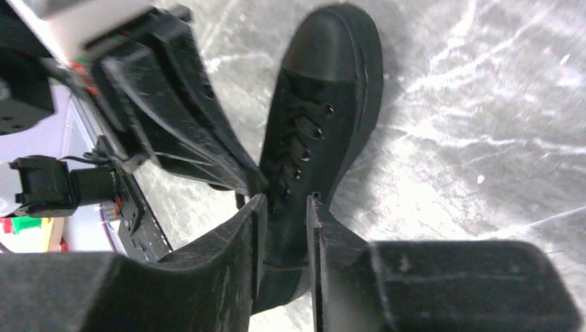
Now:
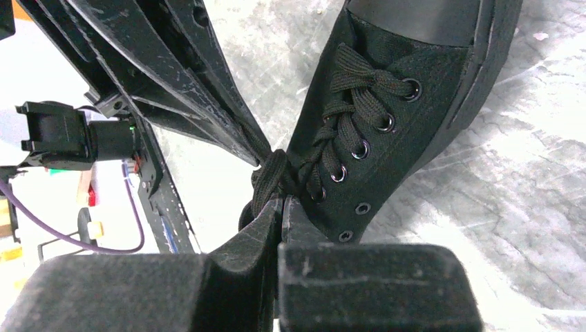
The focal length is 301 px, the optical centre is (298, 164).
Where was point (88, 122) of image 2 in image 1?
[70, 171]
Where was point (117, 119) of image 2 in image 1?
[96, 166]
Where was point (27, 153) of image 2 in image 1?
[19, 205]
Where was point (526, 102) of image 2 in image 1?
[400, 118]
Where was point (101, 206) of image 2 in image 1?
hidden
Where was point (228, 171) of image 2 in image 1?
[206, 197]
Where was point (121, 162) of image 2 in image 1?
[99, 207]
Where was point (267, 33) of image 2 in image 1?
[231, 84]
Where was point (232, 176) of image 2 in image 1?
[210, 200]
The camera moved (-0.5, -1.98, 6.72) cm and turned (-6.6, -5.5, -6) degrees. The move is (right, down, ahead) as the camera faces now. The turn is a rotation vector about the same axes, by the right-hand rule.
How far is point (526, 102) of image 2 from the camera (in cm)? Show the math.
Match in image 1: (400, 118)
Lens distortion: small
Without the rotation = (400, 118) rotated by (6.6, 5.5, 6) degrees = (443, 92)
Parallax in x = 443 - 526 = -83 px
Pixels from centre = 443 - 298 = 145 px
Depth = (focal length · move right - pixels from centre · move ahead) / parallax = (301 · (-0.5) - 145 · 6.72) / (-83) = (-150.5 - 974.4) / (-83) = -1124.9 / (-83) = 13.6 cm
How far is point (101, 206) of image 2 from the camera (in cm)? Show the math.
Match in image 1: hidden, so can't triangulate
Estimated depth ≈ 75.0 cm
